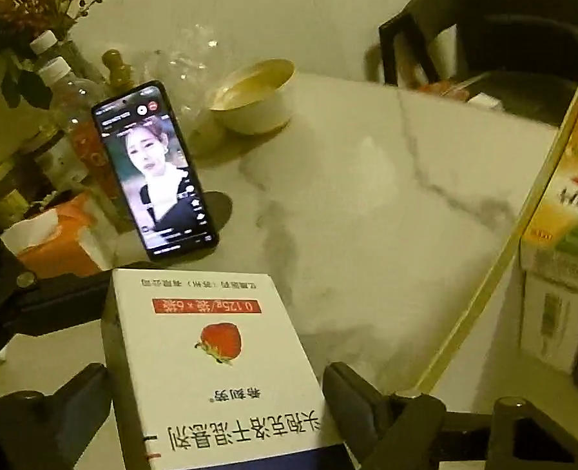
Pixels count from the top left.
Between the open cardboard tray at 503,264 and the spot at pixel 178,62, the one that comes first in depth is the open cardboard tray at 503,264.
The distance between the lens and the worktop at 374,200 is 42 cm.
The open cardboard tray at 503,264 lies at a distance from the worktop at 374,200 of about 23 cm.
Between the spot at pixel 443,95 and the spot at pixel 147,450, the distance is 110 cm.
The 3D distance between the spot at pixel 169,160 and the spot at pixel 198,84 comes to 16 cm.
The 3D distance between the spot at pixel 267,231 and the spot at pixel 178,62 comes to 24 cm.
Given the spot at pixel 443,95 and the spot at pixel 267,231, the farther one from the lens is the spot at pixel 443,95.
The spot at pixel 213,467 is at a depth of 10 cm.
